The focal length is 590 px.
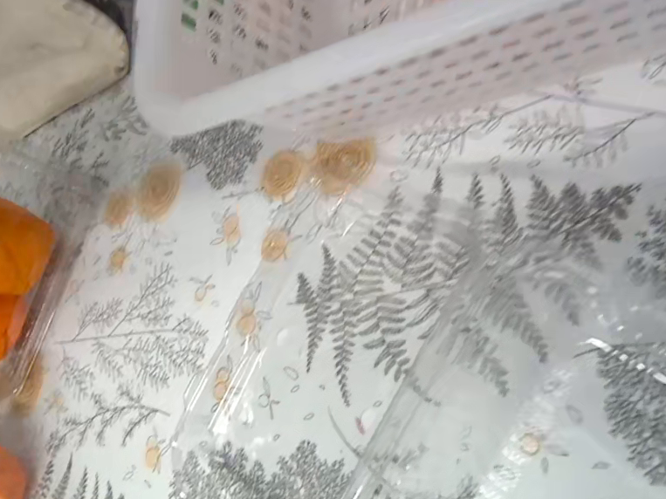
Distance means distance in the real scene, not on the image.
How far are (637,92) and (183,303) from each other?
0.824 feet

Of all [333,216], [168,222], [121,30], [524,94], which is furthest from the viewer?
[121,30]

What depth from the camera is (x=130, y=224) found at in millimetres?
403

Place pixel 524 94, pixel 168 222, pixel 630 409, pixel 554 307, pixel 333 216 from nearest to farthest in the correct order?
pixel 630 409 < pixel 554 307 < pixel 524 94 < pixel 333 216 < pixel 168 222

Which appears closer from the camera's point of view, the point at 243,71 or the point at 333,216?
the point at 243,71

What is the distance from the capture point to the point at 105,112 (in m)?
0.460

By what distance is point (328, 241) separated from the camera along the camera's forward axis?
12.18 inches

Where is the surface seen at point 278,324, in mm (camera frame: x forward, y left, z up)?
(311, 30, -38)

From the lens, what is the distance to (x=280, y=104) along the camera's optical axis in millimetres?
209

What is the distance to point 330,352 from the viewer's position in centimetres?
29.1

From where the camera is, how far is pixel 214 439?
31.2cm

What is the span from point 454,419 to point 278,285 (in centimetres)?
11.5

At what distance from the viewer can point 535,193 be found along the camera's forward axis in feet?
0.860

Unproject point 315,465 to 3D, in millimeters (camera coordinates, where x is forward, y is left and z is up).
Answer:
(277, 9, -97)

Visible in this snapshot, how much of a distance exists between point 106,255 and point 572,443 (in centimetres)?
31.9

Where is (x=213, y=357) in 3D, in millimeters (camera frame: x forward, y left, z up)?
(328, 69, -58)

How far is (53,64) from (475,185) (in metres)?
0.355

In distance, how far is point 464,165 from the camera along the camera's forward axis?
0.283m

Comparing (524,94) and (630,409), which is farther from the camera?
(524,94)

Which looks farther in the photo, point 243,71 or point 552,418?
point 243,71

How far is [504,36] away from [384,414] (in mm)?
152

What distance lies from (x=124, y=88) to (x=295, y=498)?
0.324 metres

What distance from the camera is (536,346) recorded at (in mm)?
243
